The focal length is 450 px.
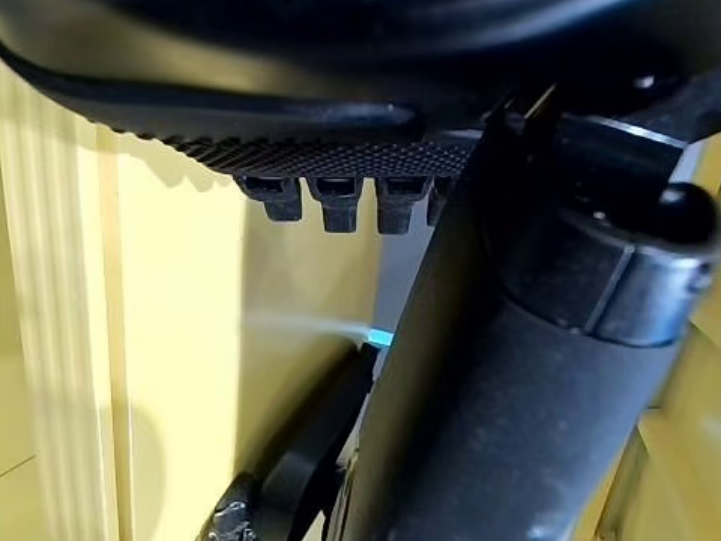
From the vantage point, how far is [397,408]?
78 mm

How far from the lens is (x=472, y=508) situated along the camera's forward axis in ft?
0.249

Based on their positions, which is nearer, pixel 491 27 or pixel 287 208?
pixel 491 27

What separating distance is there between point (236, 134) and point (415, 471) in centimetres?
6.1

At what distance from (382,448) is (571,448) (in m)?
0.032

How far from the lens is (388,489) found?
0.081m

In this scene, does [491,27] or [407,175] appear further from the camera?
[407,175]

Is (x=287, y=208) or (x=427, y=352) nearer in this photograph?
(x=427, y=352)

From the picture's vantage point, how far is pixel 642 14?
4.5 cm

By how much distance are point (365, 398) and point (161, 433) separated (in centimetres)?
24.5

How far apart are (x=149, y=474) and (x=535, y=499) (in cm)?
27.7

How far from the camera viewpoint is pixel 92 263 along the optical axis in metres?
0.215

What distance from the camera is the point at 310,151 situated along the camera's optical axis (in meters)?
0.095

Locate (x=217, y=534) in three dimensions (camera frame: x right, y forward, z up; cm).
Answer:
(-10.6, 34.7, -19.5)

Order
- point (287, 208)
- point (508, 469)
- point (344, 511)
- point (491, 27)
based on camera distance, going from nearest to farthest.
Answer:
1. point (491, 27)
2. point (508, 469)
3. point (344, 511)
4. point (287, 208)

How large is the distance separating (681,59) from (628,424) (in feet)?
0.163

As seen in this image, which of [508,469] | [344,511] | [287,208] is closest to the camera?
[508,469]

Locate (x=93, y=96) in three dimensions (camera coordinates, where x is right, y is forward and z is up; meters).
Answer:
(-0.036, 0.063, 0.024)

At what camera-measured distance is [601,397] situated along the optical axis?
0.061 m

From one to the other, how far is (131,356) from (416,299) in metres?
0.219

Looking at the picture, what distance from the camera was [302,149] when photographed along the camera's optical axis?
3.73 inches

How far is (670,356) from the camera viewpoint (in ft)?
0.197

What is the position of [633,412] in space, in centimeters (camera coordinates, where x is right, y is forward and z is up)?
(3.9, 6.5, -2.1)
